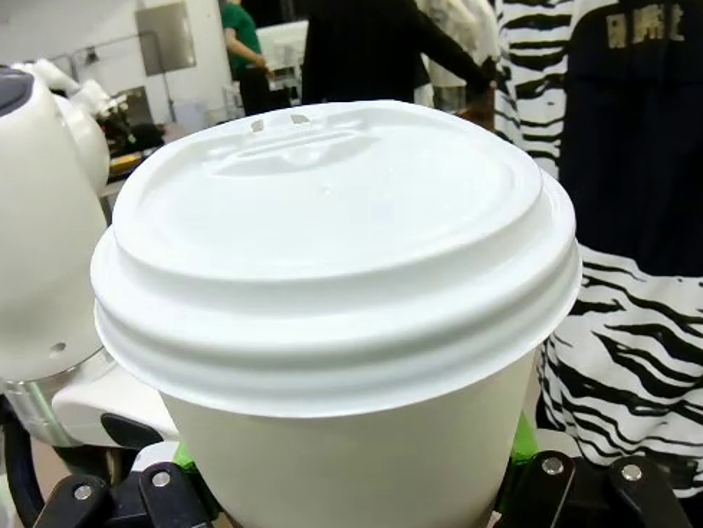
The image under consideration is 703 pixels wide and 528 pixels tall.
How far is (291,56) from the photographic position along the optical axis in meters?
4.778

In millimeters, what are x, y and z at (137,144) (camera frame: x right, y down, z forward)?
(-948, -531, 2153)

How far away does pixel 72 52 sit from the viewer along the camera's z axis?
200.18 inches

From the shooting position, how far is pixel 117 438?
226 mm

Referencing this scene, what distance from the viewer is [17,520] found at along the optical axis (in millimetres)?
574

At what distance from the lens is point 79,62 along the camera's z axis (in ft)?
16.920

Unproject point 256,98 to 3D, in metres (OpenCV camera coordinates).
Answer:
(-0.787, -1.386, 4.191)

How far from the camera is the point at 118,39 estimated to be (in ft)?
17.329

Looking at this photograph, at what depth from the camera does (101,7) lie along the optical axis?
506.2 cm

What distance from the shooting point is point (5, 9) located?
450.1cm

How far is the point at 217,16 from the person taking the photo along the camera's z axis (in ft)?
18.858
